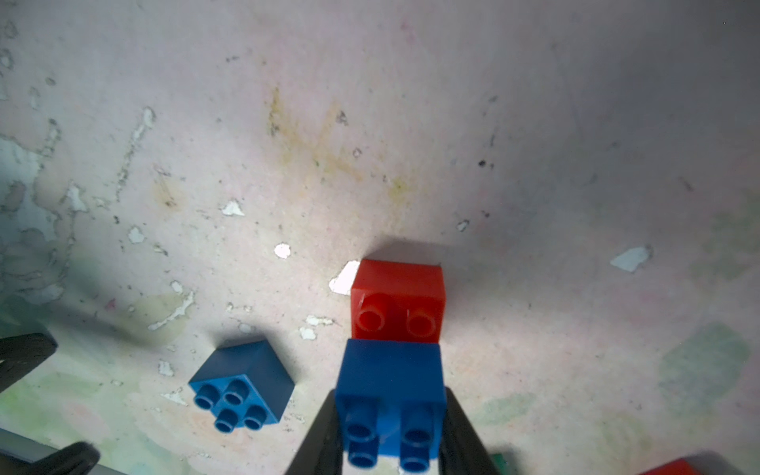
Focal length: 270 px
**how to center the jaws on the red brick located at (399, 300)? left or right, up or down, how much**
Right by 0.004 m, then up by 0.034 m

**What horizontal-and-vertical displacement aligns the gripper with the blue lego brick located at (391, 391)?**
Right by 0.002 m, then up by 0.020 m

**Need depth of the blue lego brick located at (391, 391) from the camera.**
0.075 m

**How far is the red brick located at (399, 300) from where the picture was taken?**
0.086 m

